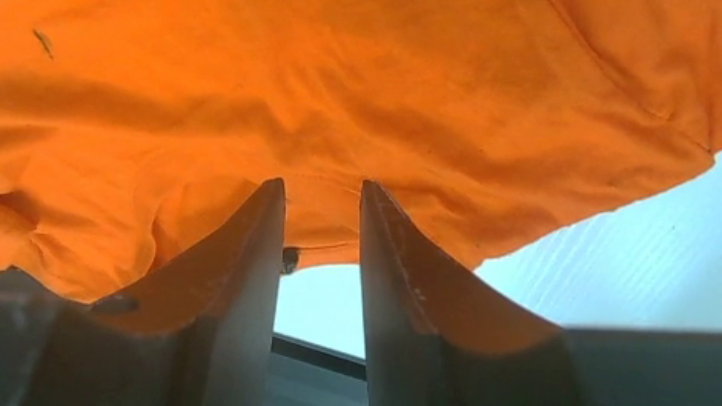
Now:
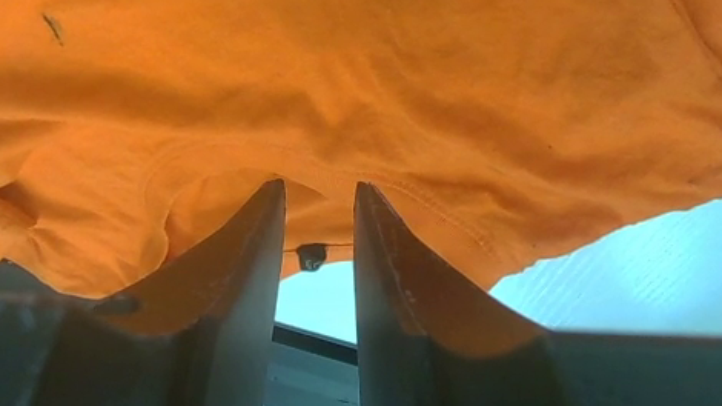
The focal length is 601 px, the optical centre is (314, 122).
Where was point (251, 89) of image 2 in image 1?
[216, 99]
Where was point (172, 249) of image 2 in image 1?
[160, 255]
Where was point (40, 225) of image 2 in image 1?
[40, 230]
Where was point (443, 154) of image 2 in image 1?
[388, 158]
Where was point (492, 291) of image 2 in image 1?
hidden
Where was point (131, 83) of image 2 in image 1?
[112, 93]
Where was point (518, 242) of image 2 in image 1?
[462, 242]
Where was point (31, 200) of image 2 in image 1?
[32, 207]
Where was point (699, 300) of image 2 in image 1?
[642, 301]
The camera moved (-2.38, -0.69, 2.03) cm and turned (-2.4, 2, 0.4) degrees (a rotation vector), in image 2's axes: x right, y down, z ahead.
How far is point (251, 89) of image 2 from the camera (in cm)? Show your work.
In image 1: (216, 99)
Lens distortion: small
Corrected for the turn = (216, 99) rotated by (2.4, -2, -0.4) degrees = (194, 74)
Disparity in x = 194 - 251 = -57 px
Pixels from centre = 194 - 314 = -120 px
Depth = (focal length × move right - pixels from centre × move ahead) / disparity = (601 × (-2.38) - (-120) × 2.03) / (-57) = (-1430.38 - (-243.6)) / (-57) = -1186.78 / (-57) = 20.8 cm
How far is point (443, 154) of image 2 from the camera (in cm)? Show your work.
In image 1: (388, 158)
Lens distortion: small
Corrected for the turn = (388, 158) rotated by (2.4, -2, -0.4) degrees = (367, 132)
Disparity in x = 367 - 443 = -76 px
Pixels from centre = 367 - 314 = 53 px
Depth = (focal length × move right - pixels from centre × move ahead) / disparity = (601 × (-2.38) - 53 × 2.03) / (-76) = (-1430.38 - 107.59) / (-76) = -1537.97 / (-76) = 20.2 cm
